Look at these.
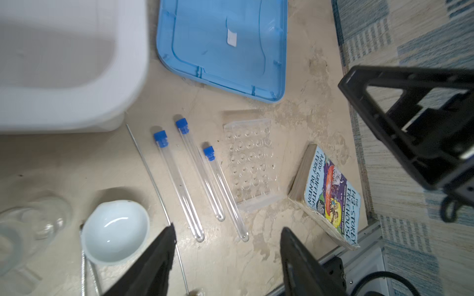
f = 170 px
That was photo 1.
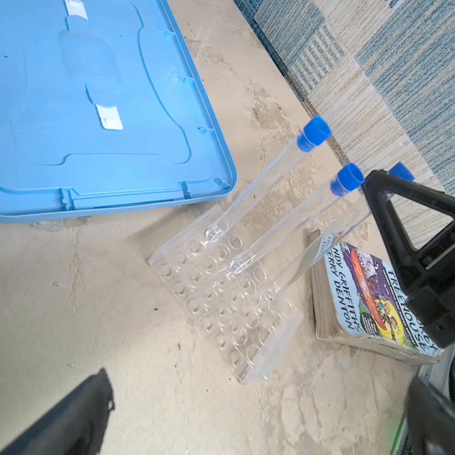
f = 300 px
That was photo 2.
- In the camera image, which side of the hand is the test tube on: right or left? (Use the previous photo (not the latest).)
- Left.
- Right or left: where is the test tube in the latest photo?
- Right.
